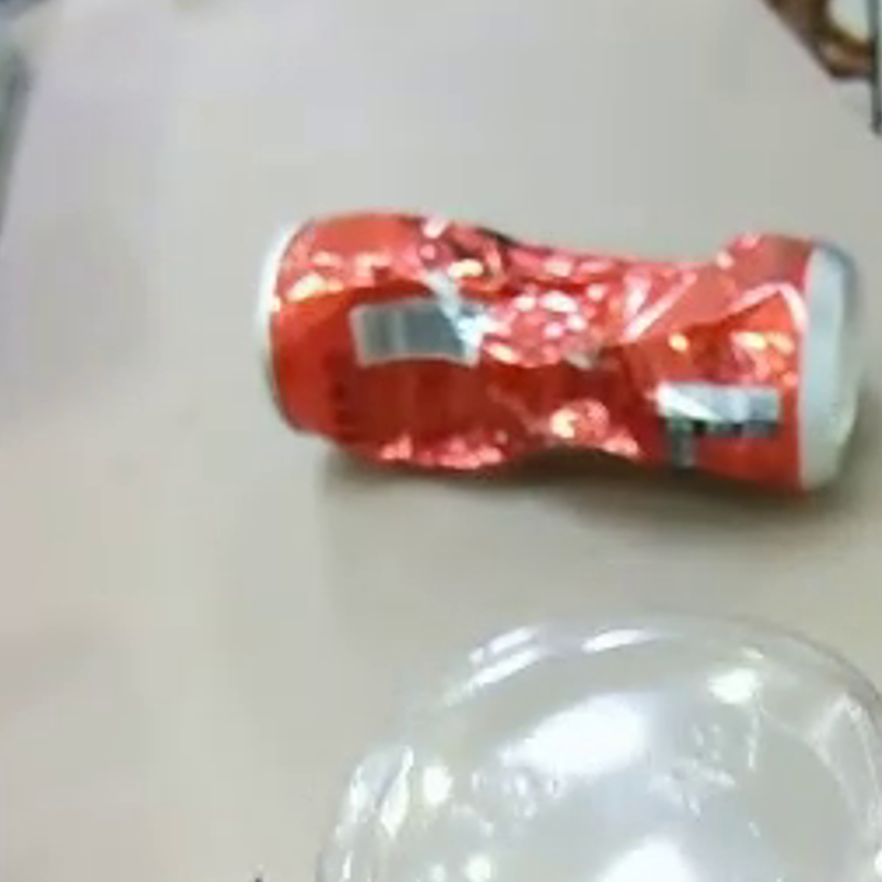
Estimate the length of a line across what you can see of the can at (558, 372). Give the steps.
True span ≈ 4.4 cm
Endpoints: (553, 456), (566, 250)
Apparent span = √((566 - 553)² + (456 - 250)²) = 206 px
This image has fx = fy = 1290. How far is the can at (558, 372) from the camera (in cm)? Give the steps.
Distance = focal length × true span / apparent span = 1290 × 4.4 / 206 = 27.6 cm
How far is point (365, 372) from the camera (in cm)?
26.9
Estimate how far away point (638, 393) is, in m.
0.249
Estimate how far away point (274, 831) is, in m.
0.237
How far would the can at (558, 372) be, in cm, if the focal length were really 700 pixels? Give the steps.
Distance = focal length × true span / apparent span = 700 × 4.4 / 206 = 15.0 cm
